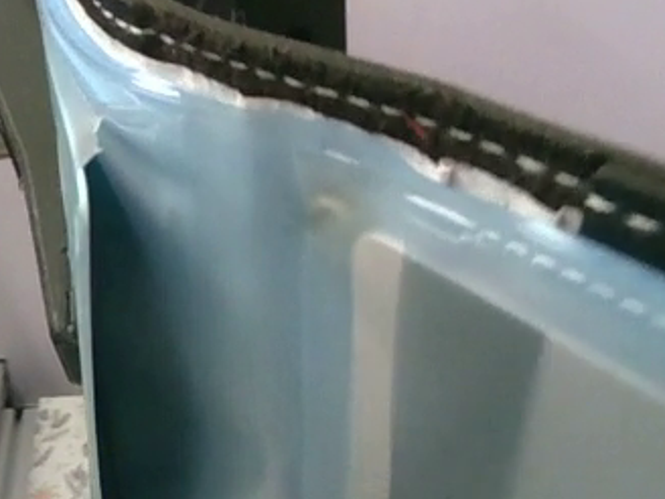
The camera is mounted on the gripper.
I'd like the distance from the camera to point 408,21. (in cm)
67.1 cm
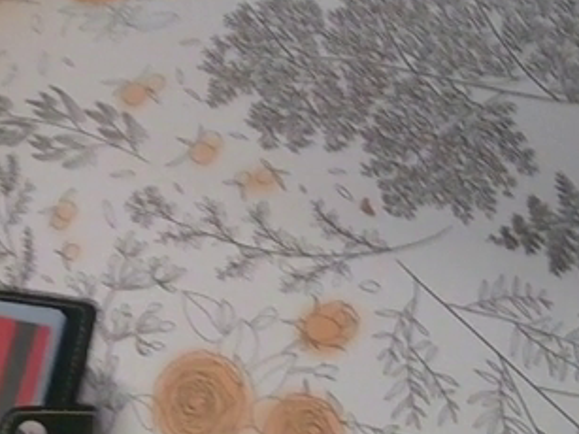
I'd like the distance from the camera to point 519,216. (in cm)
30.3 cm
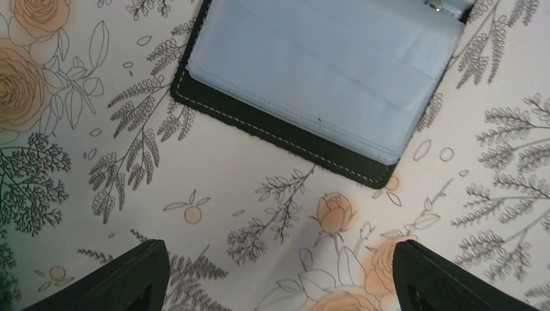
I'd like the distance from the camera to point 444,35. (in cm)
11.6 cm
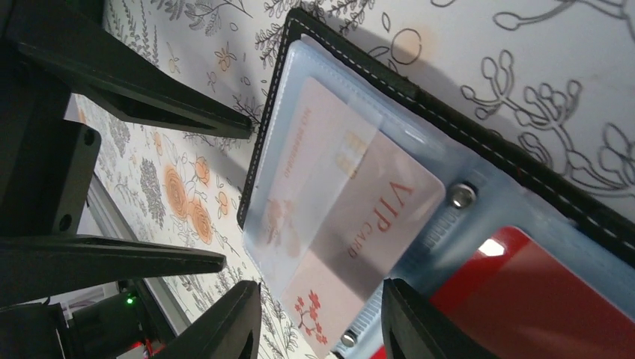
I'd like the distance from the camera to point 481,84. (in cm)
7.2 cm
